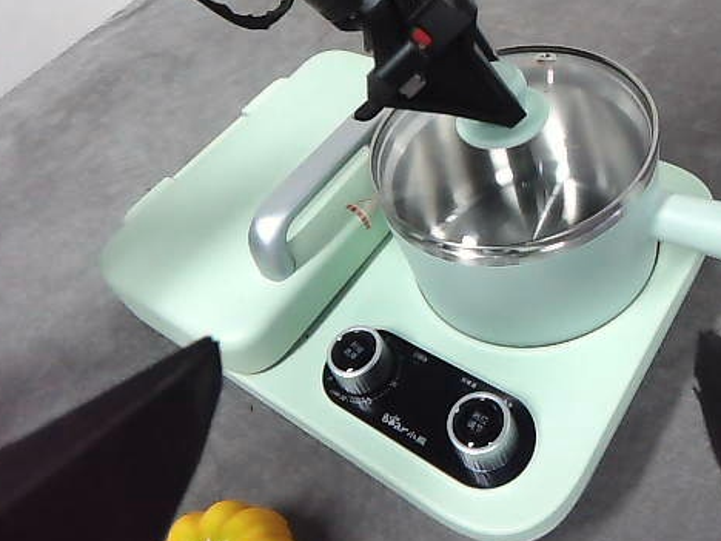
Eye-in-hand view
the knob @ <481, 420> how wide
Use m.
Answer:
roughly 0.033 m
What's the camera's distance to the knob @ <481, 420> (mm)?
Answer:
roughly 352 mm
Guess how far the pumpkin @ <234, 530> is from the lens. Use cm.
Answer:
roughly 36.3 cm
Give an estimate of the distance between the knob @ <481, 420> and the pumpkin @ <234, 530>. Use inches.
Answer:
roughly 5.6 in
